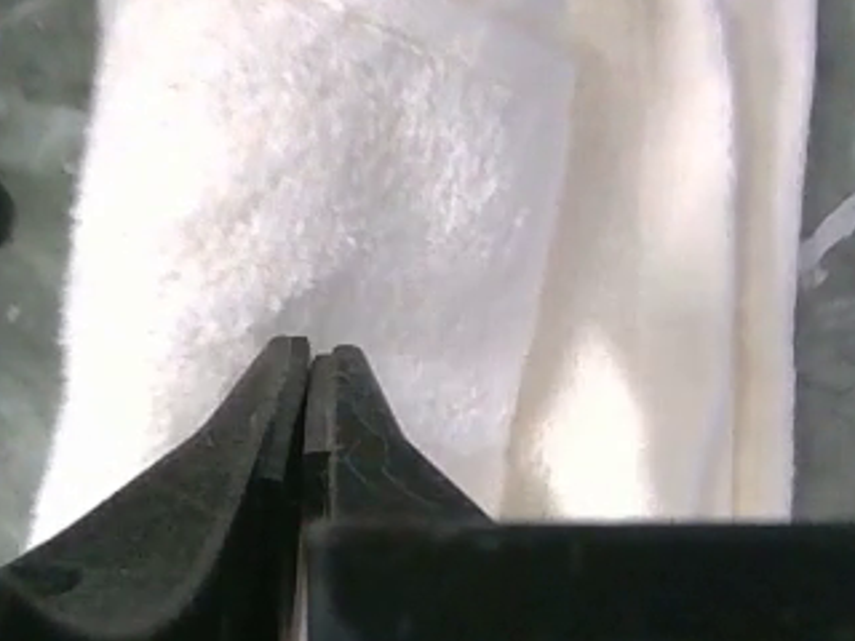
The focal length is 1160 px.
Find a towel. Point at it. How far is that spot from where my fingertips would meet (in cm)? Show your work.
Where the fingertips would meet: pixel (315, 367), depth ~ 14.9 cm
Towel: pixel (452, 113), depth ~ 16.0 cm
Ahead = object depth - fingertip depth = 16.0 - 14.9 = 1.1 cm
Right of the fingertips ~ 1.8 cm
Down from the fingertips ~ -3.4 cm
Total distance = sqrt(ahead**2 + right**2 + down**2) = sqrt(1.1**2 + 1.8**2 + (-3.4)**2) = 4.0 cm
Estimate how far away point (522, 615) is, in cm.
3.3
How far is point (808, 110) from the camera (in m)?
0.176
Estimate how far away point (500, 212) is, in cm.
16.7
